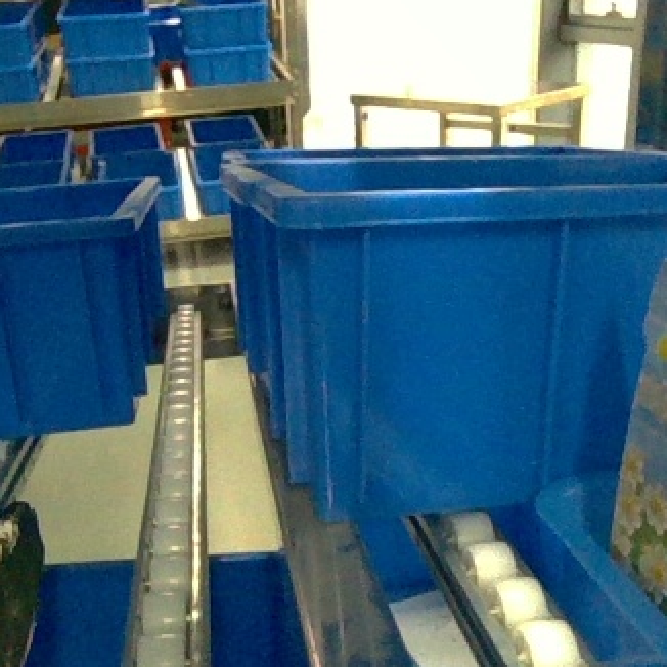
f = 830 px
The separation between the fingertips and the blue tray near (496, 273) measures 316 mm.
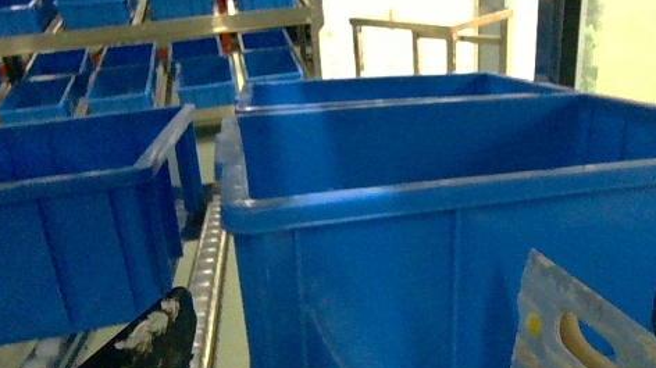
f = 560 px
The separation between the fingertips and the blue bin near (387, 224) measures 235 mm.
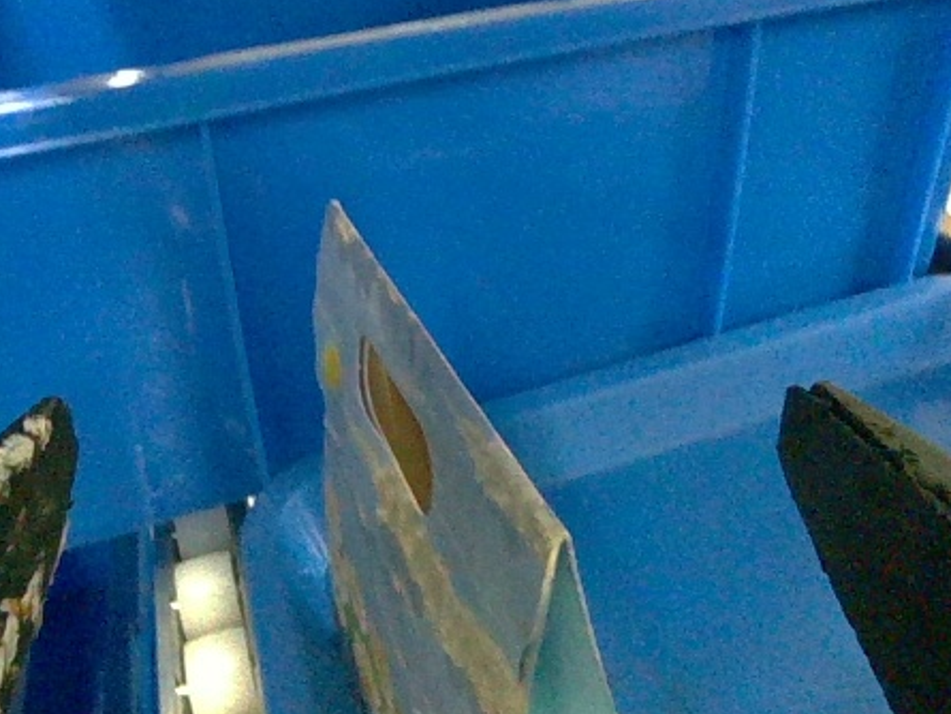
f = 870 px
The separation between the fingertips and the blue tray near (678, 610) measures 228 mm.
